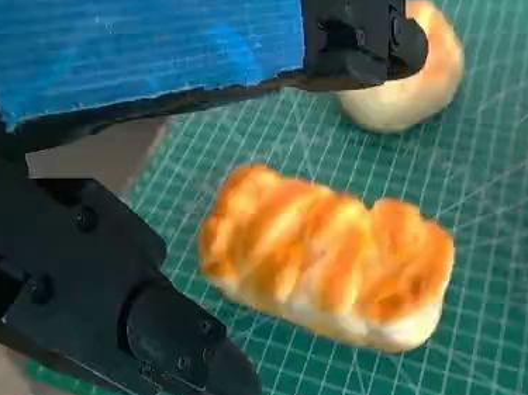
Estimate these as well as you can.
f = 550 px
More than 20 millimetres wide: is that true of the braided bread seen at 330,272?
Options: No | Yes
Yes
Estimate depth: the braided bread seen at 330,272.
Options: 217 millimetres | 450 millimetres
217 millimetres
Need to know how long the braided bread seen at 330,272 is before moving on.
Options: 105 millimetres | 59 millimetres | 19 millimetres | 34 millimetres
105 millimetres
